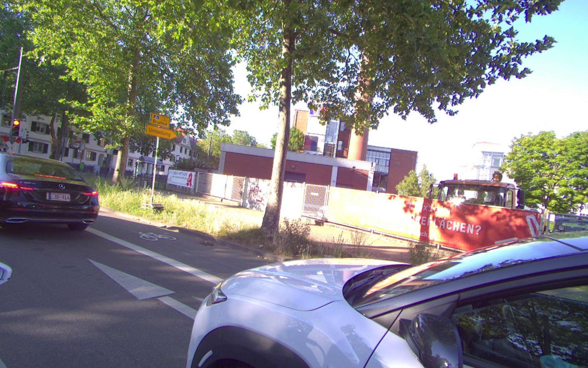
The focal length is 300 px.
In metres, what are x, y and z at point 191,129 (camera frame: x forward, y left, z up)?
(19.83, 6.83, 3.93)

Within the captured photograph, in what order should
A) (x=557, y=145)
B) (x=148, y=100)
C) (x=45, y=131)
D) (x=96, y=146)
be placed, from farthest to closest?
(x=96, y=146) → (x=45, y=131) → (x=557, y=145) → (x=148, y=100)

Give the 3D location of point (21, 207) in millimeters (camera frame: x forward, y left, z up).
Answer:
(5123, 4646, -241)

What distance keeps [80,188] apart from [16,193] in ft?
3.02

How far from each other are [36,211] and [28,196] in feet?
0.92

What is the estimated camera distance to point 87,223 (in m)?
6.05

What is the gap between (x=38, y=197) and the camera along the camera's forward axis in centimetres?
531

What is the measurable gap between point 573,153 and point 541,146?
2.28 meters

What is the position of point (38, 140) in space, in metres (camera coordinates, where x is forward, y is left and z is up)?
(47.47, 40.41, 7.83)

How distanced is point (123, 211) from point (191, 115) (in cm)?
1154

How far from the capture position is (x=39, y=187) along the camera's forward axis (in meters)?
5.33

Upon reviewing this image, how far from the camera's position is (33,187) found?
213 inches

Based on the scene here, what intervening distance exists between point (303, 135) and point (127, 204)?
4407cm

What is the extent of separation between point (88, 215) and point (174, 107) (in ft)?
45.2

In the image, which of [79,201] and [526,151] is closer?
[79,201]

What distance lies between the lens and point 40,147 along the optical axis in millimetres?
48361

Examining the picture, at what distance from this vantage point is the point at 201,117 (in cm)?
1943

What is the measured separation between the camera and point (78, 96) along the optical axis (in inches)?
1222

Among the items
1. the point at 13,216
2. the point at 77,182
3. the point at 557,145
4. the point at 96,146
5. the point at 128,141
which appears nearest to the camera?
the point at 13,216

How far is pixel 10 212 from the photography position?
5045mm

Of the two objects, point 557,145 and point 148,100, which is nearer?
point 148,100

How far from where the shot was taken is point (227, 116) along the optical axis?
18352mm

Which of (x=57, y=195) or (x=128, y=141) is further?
(x=128, y=141)
